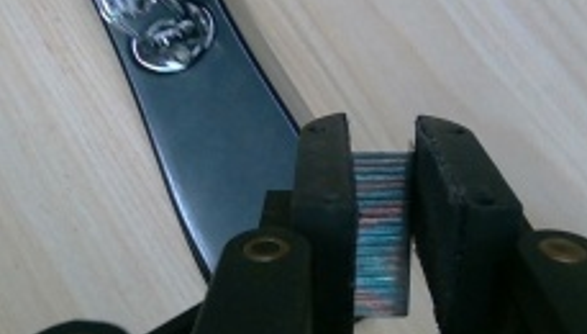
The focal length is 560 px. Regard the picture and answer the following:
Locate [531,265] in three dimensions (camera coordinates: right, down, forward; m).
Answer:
(0.029, 0.012, 0.068)

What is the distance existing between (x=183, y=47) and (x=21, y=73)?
0.221 ft

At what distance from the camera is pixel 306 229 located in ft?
0.253

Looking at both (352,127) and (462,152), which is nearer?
(462,152)

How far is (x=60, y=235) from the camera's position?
20.2 centimetres

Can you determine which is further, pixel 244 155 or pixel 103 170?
pixel 103 170

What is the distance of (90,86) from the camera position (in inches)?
8.01

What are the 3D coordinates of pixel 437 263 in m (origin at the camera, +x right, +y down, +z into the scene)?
(0.022, 0.014, 0.084)

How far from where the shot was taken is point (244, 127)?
180mm

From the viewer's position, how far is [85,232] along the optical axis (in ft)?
0.660

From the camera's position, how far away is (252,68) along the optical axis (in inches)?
7.12

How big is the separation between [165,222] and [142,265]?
17 millimetres

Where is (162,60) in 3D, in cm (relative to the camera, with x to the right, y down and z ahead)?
(-4.2, -3.5, 18.3)

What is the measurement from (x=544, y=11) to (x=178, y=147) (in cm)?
13.3

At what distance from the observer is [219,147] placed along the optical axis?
7.11 inches

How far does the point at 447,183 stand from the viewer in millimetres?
80

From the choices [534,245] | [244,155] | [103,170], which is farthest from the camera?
[103,170]

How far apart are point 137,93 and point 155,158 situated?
2.2 centimetres

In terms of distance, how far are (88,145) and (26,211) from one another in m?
0.032

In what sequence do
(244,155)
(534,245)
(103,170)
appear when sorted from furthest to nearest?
(103,170) > (244,155) > (534,245)

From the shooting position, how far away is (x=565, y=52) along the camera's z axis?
183 mm

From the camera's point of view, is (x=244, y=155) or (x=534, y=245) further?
(x=244, y=155)
